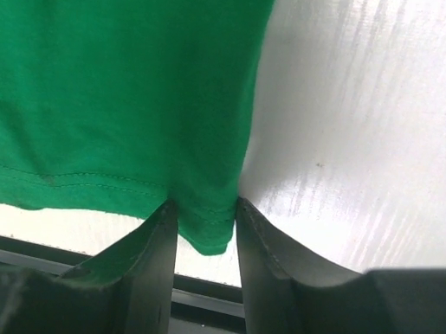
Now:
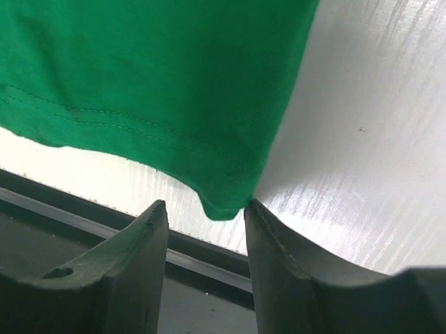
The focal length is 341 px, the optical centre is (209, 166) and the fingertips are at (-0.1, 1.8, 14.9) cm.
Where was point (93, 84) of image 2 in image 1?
[63, 151]
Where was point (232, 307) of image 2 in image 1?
out of view
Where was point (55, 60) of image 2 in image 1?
[26, 133]
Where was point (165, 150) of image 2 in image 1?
[142, 200]
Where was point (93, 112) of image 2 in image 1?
[66, 176]
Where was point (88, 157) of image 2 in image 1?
[69, 215]
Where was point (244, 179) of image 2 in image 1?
[218, 220]
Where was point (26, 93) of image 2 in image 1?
[1, 167]
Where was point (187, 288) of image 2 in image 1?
[186, 323]
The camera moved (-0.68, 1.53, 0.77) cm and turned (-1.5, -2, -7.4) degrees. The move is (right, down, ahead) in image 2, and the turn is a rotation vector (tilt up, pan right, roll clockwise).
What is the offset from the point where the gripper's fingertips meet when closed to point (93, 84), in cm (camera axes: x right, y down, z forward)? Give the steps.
In image 1: (63, 151)
Lens distortion: small
Corrected for the turn = (63, 151) rotated by (1.5, 2, 7.4) degrees = (80, 125)
Shift in y = 125 - 84 = 41 px
Pixels from centre = 125 - 166 = -41 px
Depth = (focal length * move down - pixels from centre * move ahead) / shift = (341 * 1.53 - (-41) * 0.77) / 41 = (521.73 - (-31.57)) / 41 = 553.3 / 41 = 13.5 cm
Right of the camera = (x - centre x) * depth / focal length = (93 - 209) * 13.5 / 341 = -4.6 cm
Down from the camera = (y - centre y) * depth / focal length = (84 - 166) * 13.5 / 341 = -3.2 cm
From the fingertips = (right, down, depth) - fingertips = (-4.6, -3.2, 13.5) - (-0.1, 1.8, 14.9) = (-4.5, -5.0, -1.4) cm
Between the fingers? no
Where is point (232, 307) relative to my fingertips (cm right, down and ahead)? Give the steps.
In image 1: out of view, so can't triangulate
Depth ≈ 20.1 cm
Right of the camera = (x - centre x) * depth / focal length = (232 - 209) * 20.1 / 341 = 1.4 cm
Down from the camera = (y - centre y) * depth / focal length = (307 - 166) * 20.1 / 341 = 8.3 cm
From the fingertips = (right, down, depth) - fingertips = (1.4, 8.3, 20.1) - (-0.1, 1.8, 14.9) = (1.5, 6.5, 5.2) cm
Between the fingers? no
